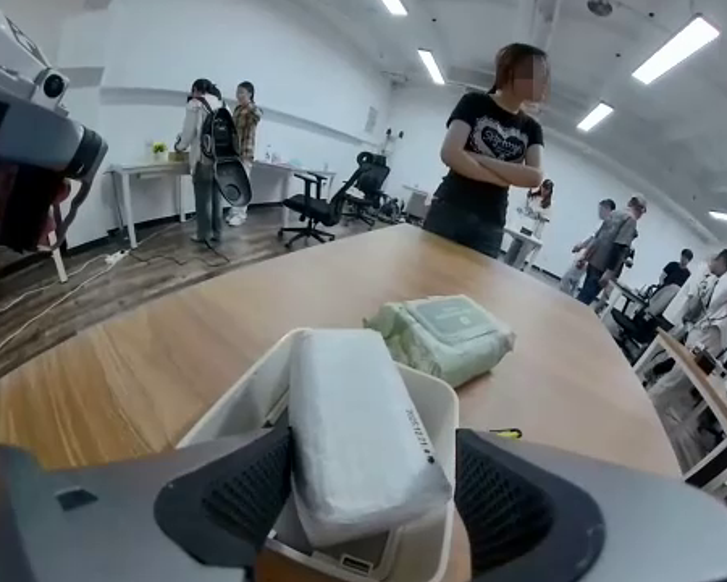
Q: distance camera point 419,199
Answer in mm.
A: 5360 mm
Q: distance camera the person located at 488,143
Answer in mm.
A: 813 mm
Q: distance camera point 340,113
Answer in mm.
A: 4252 mm
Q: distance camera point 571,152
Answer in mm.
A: 3683 mm
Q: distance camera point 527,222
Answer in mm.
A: 2985 mm
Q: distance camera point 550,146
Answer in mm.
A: 3858 mm
